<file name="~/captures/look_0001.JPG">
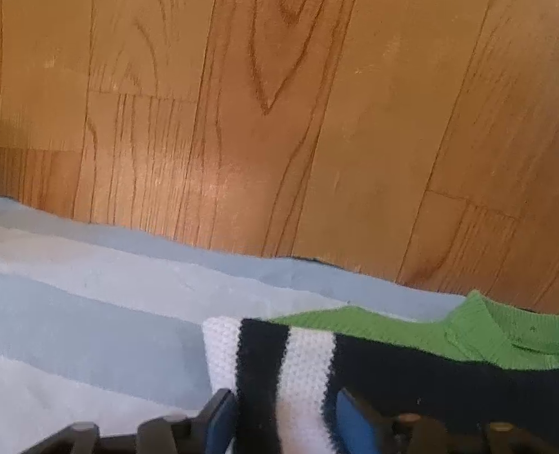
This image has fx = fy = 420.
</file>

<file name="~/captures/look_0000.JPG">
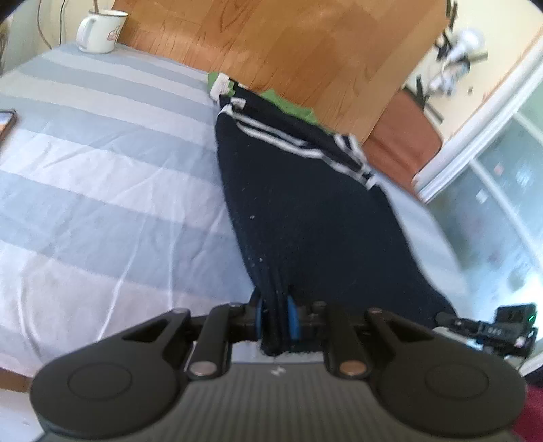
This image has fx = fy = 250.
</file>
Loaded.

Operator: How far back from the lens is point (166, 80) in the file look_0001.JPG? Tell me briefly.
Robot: Its depth is about 277 millimetres.
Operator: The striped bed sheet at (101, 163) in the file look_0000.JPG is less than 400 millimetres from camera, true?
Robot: Yes.
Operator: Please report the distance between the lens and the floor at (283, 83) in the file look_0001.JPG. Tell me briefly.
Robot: I'd say 276 millimetres.
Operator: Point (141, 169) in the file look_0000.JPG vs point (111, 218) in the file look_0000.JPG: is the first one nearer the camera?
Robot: No.
